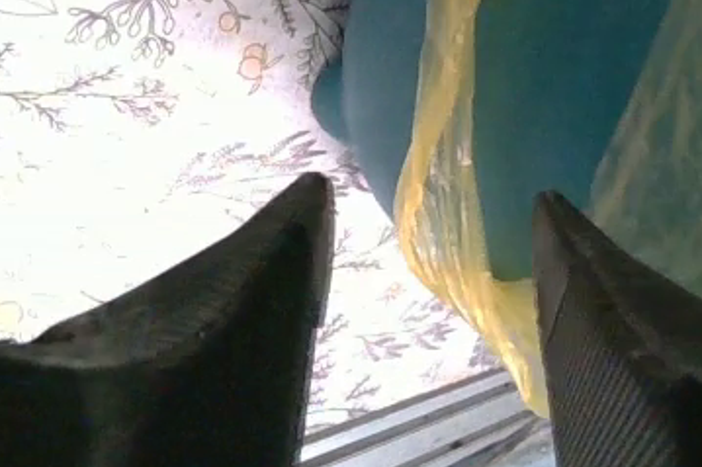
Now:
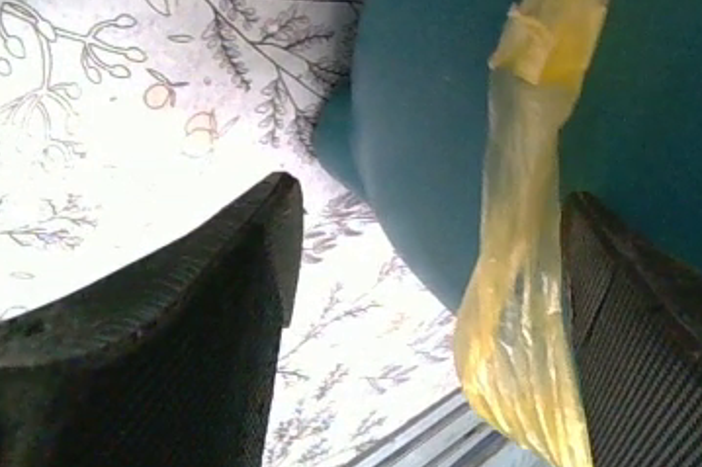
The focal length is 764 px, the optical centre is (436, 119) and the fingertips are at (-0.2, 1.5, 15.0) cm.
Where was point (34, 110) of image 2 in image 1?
[145, 8]
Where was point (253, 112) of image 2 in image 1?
[294, 55]
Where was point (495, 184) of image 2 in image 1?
[427, 70]
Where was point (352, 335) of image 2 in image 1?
[354, 288]
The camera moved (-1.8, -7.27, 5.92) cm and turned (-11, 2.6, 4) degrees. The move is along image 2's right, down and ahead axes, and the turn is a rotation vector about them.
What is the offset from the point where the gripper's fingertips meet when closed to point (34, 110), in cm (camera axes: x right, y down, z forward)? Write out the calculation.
Match in image 1: (145, 8)
Lens distortion: small
With the camera's turn undone = (145, 8) rotated by (11, -2.6, -4) degrees = (77, -128)
Parallax in y = -128 - 110 = -238 px
Pixels from centre = -128 - 119 = -247 px
Depth = (focal length * move down - pixels from centre * move ahead) / parallax = (764 * (-7.27) - (-247) * 5.92) / (-238) = (-5554.28 - (-1462.24)) / (-238) = -4092.04 / (-238) = 17.2 cm
Right of the camera = (x - centre x) * depth / focal length = (34 - 436) * 17.2 / 764 = -9.1 cm
Down from the camera = (y - centre y) * depth / focal length = (110 - 119) * 17.2 / 764 = -0.2 cm
From the fingertips = (right, down, depth) - fingertips = (-9.1, -0.2, 17.2) - (-0.2, 1.5, 15.0) = (-8.9, -1.7, 2.2) cm
Is that point where the fingertips would close? no
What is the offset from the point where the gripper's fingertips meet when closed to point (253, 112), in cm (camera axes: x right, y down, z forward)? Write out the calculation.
Match in image 1: (294, 55)
Lens distortion: small
With the camera's turn undone = (294, 55) rotated by (11, -2.6, -4) degrees = (243, -86)
Parallax in y = -86 - 112 = -198 px
Pixels from centre = -86 - 119 = -205 px
Depth = (focal length * move down - pixels from centre * move ahead) / parallax = (764 * (-7.27) - (-205) * 5.92) / (-198) = (-5554.28 - (-1213.6)) / (-198) = -4340.68 / (-198) = 21.9 cm
Right of the camera = (x - centre x) * depth / focal length = (253 - 436) * 21.9 / 764 = -5.2 cm
Down from the camera = (y - centre y) * depth / focal length = (112 - 119) * 21.9 / 764 = -0.2 cm
From the fingertips = (right, down, depth) - fingertips = (-5.2, -0.2, 21.9) - (-0.2, 1.5, 15.0) = (-5.0, -1.7, 6.9) cm
Is that point where the fingertips would close? no
